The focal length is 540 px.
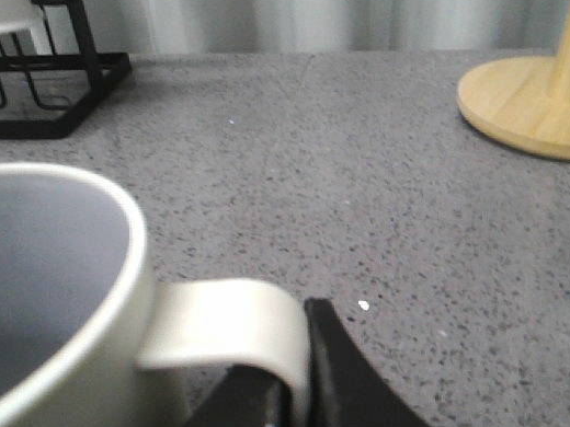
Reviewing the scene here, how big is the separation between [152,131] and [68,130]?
5.6 cm

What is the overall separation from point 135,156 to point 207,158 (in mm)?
46

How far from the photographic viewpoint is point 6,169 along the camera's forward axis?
0.10 meters

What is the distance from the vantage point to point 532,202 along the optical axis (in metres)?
0.26

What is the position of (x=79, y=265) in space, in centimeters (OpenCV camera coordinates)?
(-4.2, 1.1, 11.1)

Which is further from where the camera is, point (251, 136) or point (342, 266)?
point (251, 136)

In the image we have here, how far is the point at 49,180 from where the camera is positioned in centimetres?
10.3

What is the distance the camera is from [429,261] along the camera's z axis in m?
0.23

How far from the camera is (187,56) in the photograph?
0.48 metres

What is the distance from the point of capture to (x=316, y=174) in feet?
0.98

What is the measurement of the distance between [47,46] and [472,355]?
0.44 m

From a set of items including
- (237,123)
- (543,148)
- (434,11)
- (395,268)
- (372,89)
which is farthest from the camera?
(434,11)

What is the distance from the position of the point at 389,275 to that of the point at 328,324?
0.13 meters

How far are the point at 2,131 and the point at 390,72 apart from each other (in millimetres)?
278

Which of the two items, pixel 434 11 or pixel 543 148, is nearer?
pixel 543 148

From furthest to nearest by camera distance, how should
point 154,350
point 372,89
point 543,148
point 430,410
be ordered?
1. point 372,89
2. point 543,148
3. point 430,410
4. point 154,350

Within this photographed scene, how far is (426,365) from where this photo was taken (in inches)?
7.35

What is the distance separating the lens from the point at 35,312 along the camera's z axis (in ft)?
0.39

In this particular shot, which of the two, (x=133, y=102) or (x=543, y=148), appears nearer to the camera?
(x=543, y=148)

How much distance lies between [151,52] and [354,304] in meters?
0.38

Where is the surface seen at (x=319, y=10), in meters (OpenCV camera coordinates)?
(0.030, -0.176, 0.464)

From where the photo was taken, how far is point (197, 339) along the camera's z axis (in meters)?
0.08

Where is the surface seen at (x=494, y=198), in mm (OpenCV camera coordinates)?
(104, -7, 266)
